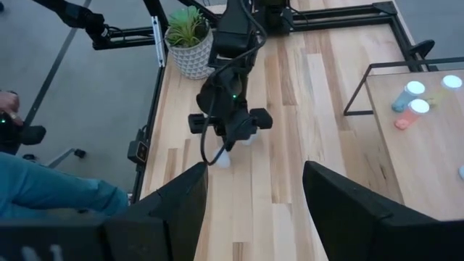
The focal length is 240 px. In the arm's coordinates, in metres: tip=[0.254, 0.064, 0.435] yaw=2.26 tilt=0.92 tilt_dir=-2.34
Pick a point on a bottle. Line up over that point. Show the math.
Bottle: pixel (417, 108)
Spot straight below the gripper: (272, 252)
Gap right in the image ≈ 0.249 m
Gap up in the image ≈ 0.187 m
Image right, in the arm's axes = (cos(yaw), sin(yaw)) = (cos(2.26), sin(2.26)) = (-0.636, 0.772)
Image up, in the arm's axes = (-sin(yaw), cos(yaw)) = (-0.772, -0.636)
Move = gap right × image right + gap up × image up = 0.249 × (-0.636, 0.772) + 0.187 × (-0.772, -0.636) = (-0.303, 0.073) m
New position = tip + move = (0.254, 0.064) + (-0.303, 0.073) = (-0.049, 0.137) m
Length of the move = √((-0.303)² + 0.073²) = 0.312 m
Already lined up (within 0.02 m)? 0.312 ≥ 0.02, so no
